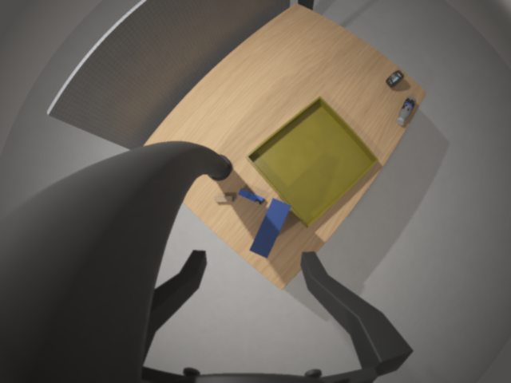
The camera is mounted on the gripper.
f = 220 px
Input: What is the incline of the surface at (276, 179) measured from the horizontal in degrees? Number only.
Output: 0
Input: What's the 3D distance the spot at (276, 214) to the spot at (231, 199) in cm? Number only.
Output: 25
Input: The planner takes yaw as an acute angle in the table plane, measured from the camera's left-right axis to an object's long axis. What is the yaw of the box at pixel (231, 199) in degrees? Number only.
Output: 1
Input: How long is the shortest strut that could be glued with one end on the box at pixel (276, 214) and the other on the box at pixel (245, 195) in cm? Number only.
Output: 3
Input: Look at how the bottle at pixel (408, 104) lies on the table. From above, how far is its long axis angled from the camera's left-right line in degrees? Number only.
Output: 52
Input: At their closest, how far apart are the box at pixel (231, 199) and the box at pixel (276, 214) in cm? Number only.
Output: 12
